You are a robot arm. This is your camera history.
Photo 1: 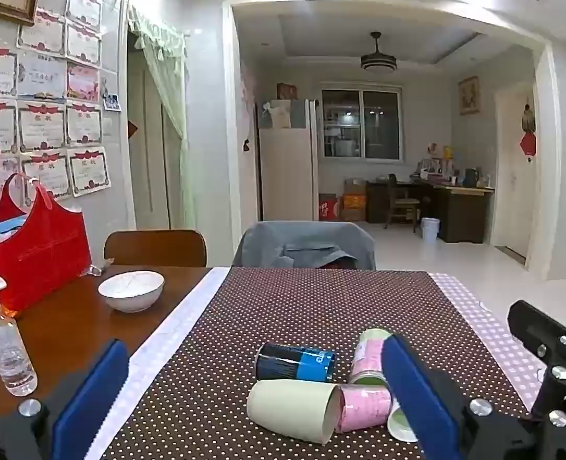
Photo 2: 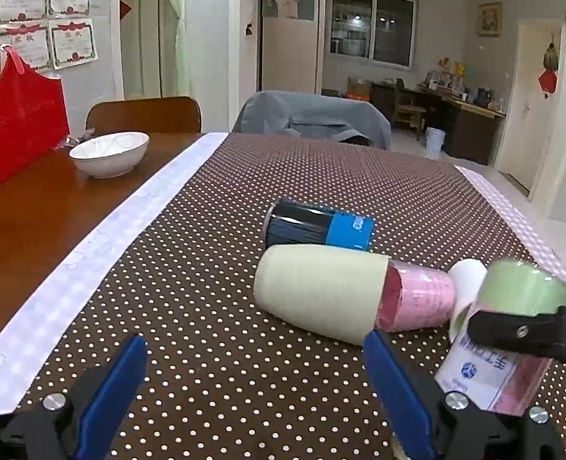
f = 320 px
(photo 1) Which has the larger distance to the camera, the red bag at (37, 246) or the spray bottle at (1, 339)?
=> the red bag
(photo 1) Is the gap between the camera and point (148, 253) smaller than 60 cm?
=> no
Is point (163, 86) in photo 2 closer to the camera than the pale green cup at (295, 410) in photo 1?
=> no
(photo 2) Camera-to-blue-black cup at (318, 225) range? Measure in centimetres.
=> roughly 31.7 cm
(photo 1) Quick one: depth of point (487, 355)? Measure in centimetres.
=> roughly 47.6 cm
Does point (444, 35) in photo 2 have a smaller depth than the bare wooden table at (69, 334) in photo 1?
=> no
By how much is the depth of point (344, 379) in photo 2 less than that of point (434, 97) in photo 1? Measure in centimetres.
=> 422.5 cm
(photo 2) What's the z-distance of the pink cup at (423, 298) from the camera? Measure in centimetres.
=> roughly 24.7 cm
